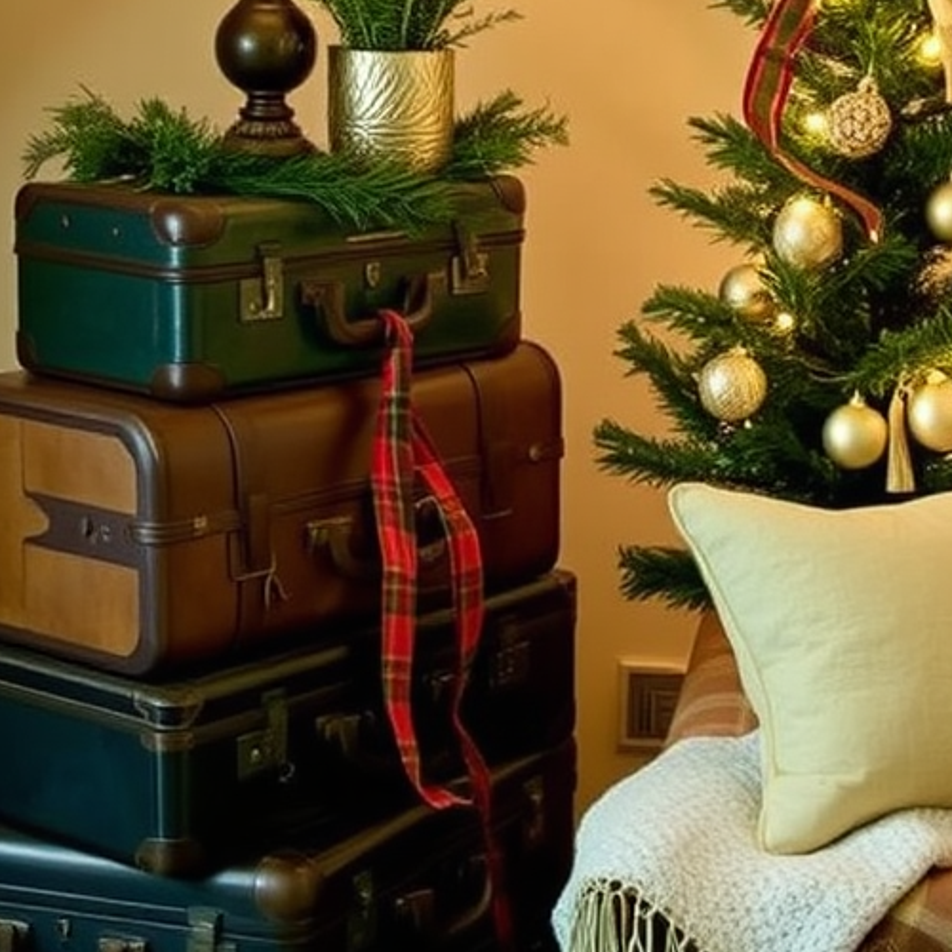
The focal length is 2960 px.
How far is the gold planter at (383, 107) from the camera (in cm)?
341.4
